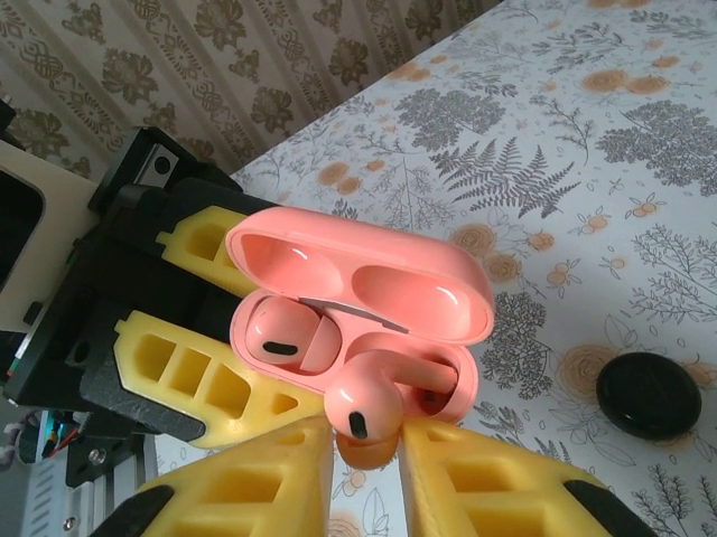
The distance from the camera to the spot at x=391, y=192 is 0.46 m.
The estimated depth of the spot at x=570, y=104 from the camera is 0.44 m.
The camera's distance to the spot at x=553, y=102 comes out to 0.45 m.
Relative to the camera, the spot at x=132, y=175 sits at a depth of 0.15 m.
The z-distance from the camera to the spot at x=579, y=41 is 0.51 m.
The distance from the camera to the spot at x=477, y=65 is 0.56 m.
